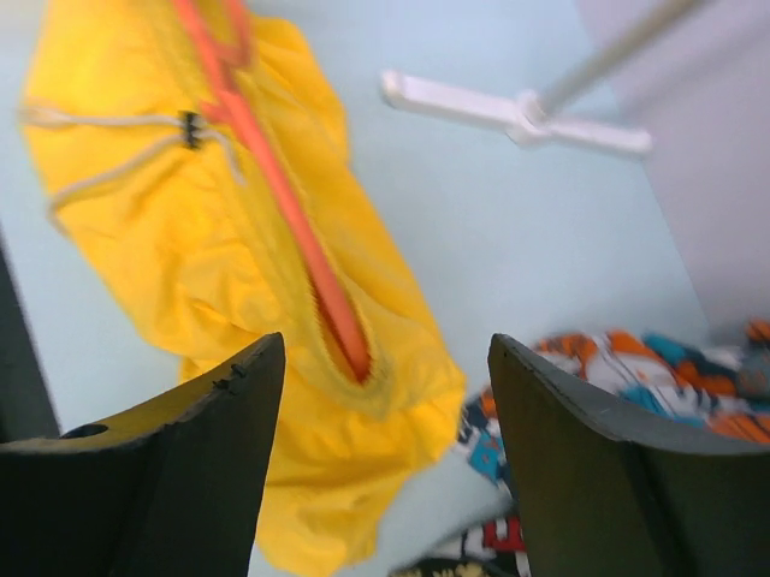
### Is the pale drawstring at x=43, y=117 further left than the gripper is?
Yep.

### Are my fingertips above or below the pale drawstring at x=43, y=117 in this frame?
Below.

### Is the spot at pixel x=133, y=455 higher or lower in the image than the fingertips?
Lower.

